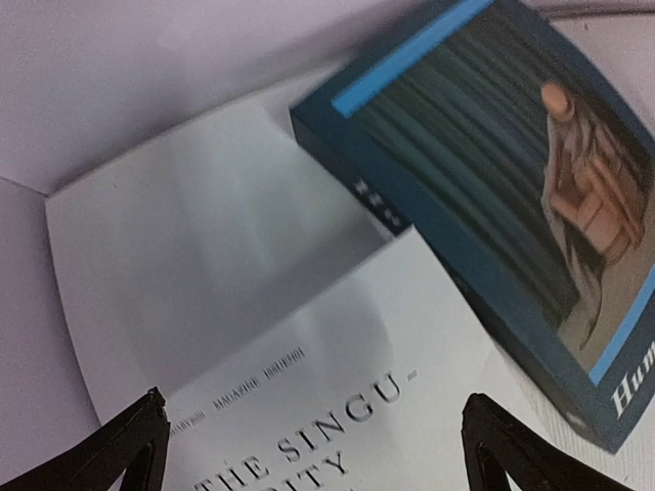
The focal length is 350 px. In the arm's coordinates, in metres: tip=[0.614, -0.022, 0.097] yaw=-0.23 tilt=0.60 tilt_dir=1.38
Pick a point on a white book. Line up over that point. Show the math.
White book: pixel (308, 409)
Spot straight below the gripper: (321, 380)
Gap right in the image ~ -0.005 m
Gap up in the image ~ -0.014 m
Image right, in the arm's axes = (cos(yaw), sin(yaw)) = (cos(-0.23), sin(-0.23)) = (0.974, -0.228)
Image up, in the arm's axes = (-sin(yaw), cos(yaw)) = (0.228, 0.974)
Move = gap right * image right + gap up * image up = -0.005 * (0.974, -0.228) + (-0.014) * (0.228, 0.974) = (-0.008, -0.012) m
Target = tip + move = (0.614, -0.022) + (-0.008, -0.012) = (0.606, -0.034) m
Length of the move = sqrt((-0.008)**2 + (-0.012)**2) = 0.014 m
Lined up already (within 0.02 m)? 0.014 < 0.02, so yes
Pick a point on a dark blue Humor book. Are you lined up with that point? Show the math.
Dark blue Humor book: pixel (491, 173)
Spot straight below the gripper: (321, 380)
Gap right in the image ~ 0.085 m
Gap up in the image ~ 0.095 m
Image right, in the arm's axes = (cos(yaw), sin(yaw)) = (cos(-0.23), sin(-0.23)) = (0.974, -0.228)
Image up, in the arm's axes = (-sin(yaw), cos(yaw)) = (0.228, 0.974)
Move = gap right * image right + gap up * image up = 0.085 * (0.974, -0.228) + 0.095 * (0.228, 0.974) = (0.104, 0.073) m
Target = tip + move = (0.614, -0.022) + (0.104, 0.073) = (0.718, 0.051) m
Length of the move = sqrt(0.104**2 + 0.073**2) = 0.127 m
Lined up (within 0.02 m)? 0.127 >= 0.02, so no
